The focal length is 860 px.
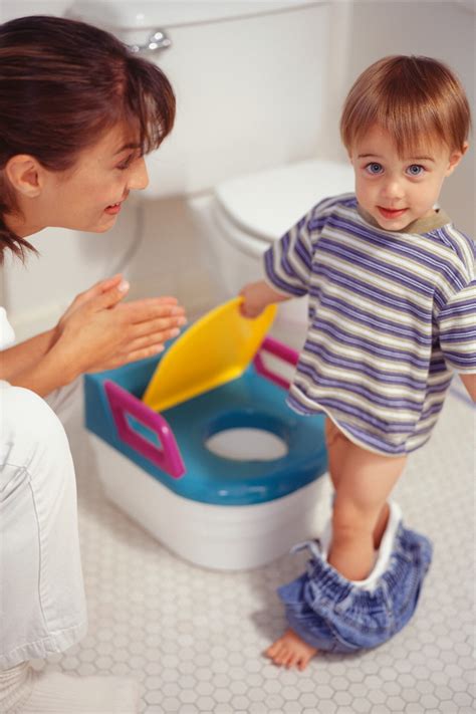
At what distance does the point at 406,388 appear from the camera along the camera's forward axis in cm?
96

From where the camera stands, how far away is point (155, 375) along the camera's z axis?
128cm

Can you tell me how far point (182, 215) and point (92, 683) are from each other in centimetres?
114

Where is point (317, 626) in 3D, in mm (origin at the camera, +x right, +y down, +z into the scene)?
(101, 342, 1089)

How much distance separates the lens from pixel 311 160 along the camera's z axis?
1709 mm

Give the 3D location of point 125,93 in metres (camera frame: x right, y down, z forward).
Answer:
(-0.11, -0.27, 0.86)

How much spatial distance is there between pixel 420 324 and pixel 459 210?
0.80ft

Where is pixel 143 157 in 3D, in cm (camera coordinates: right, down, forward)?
(-10, -22, 94)

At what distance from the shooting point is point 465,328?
0.90 metres

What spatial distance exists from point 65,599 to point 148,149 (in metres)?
0.49

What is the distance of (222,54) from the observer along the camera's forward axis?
1524 mm

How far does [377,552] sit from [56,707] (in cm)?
45

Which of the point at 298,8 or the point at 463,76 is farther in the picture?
the point at 298,8

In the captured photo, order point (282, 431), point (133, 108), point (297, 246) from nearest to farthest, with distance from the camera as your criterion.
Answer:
point (133, 108), point (297, 246), point (282, 431)

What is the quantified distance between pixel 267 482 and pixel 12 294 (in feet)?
2.53

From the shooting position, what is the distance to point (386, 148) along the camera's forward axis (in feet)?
2.86

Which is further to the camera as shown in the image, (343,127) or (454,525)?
(454,525)

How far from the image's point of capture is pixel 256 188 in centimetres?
152

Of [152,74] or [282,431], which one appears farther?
[282,431]

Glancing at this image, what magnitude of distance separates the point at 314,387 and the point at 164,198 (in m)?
0.85

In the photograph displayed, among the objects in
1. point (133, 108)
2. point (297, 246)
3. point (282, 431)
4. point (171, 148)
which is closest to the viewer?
point (133, 108)

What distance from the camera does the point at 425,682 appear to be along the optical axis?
3.59 ft

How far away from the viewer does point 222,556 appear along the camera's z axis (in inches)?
48.8
